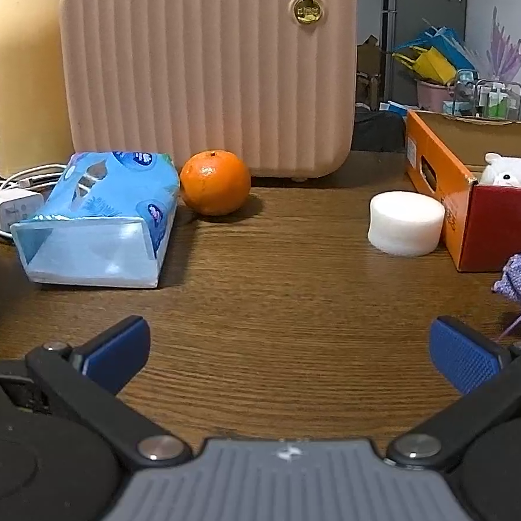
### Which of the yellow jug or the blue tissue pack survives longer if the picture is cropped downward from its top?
The blue tissue pack.

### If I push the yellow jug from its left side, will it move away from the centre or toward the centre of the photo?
Toward the centre.

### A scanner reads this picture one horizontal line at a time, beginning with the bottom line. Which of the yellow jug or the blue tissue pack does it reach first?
The blue tissue pack.

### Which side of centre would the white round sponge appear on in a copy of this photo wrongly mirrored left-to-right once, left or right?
Left.

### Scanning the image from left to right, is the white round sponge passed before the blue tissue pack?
No.

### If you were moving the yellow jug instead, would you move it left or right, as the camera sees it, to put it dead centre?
Right.

